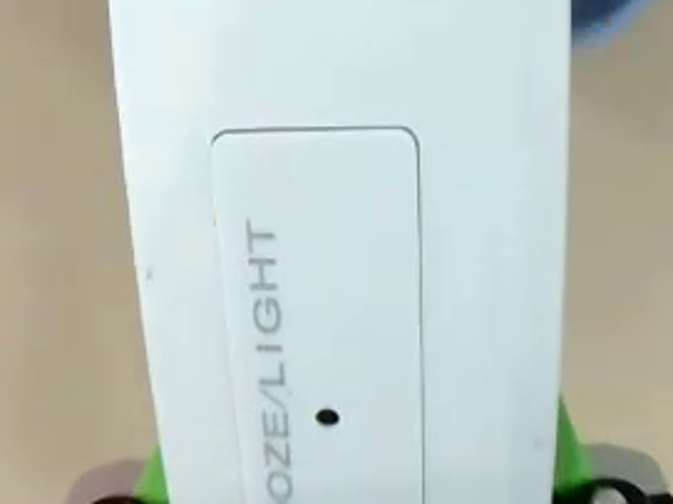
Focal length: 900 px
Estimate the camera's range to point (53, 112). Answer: About 14.6in.
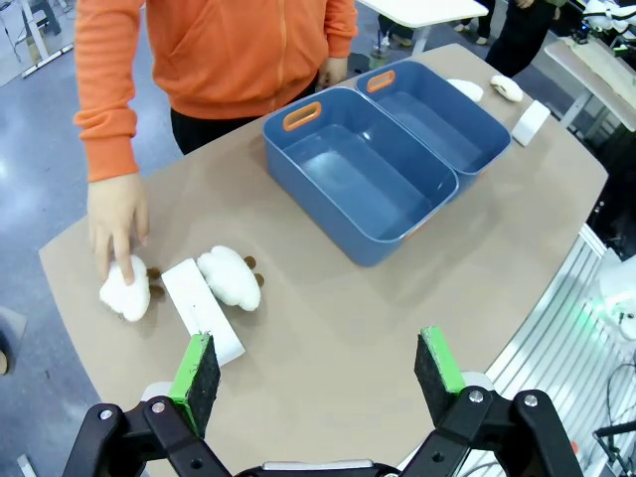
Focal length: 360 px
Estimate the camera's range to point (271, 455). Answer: About 15.7in.
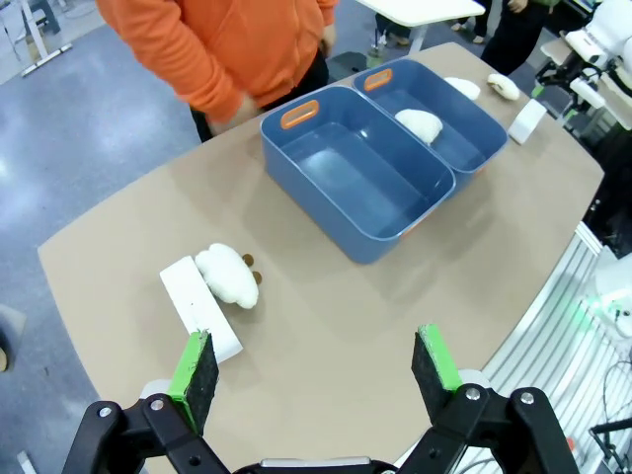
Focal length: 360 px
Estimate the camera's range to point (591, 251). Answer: About 31.5in.
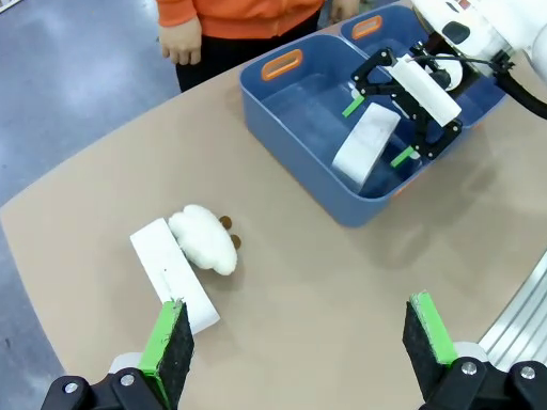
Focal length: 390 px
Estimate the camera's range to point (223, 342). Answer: About 17.7in.
